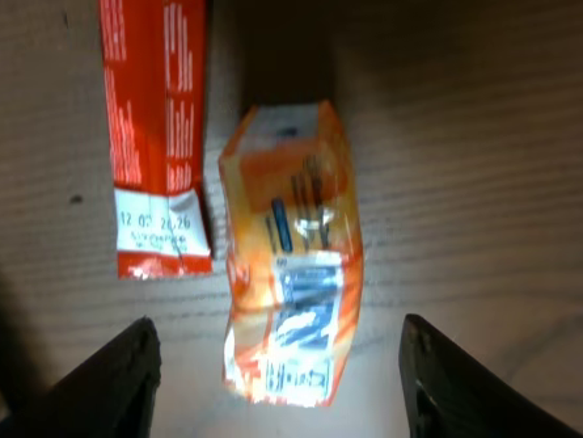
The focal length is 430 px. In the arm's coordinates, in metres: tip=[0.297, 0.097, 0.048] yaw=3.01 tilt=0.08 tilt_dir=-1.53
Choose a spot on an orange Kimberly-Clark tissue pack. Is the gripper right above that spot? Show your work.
Orange Kimberly-Clark tissue pack: at (295, 252)
Where the gripper would land: (272, 326)
Offset right in the picture ≈ 0.005 m
Offset up in the picture ≈ 0.021 m
Picture right, in the arm's axes = (cos(yaw), sin(yaw)) = (cos(3.01), sin(3.01)) = (-0.991, 0.131)
Picture up, in the arm's axes = (-sin(yaw), cos(yaw)) = (-0.131, -0.991)
Move = offset right · picture right + offset up · picture up = 0.005 · (-0.991, 0.131) + 0.021 · (-0.131, -0.991) = (-0.008, -0.020) m
Goal = tip + move = (0.297, 0.097) + (-0.008, -0.020) = (0.289, 0.077) m
Distance to move = √((-0.008)² + (-0.020)²) = 0.022 m
Lined up (within 0.02 m)? 0.022 ≥ 0.02, so no
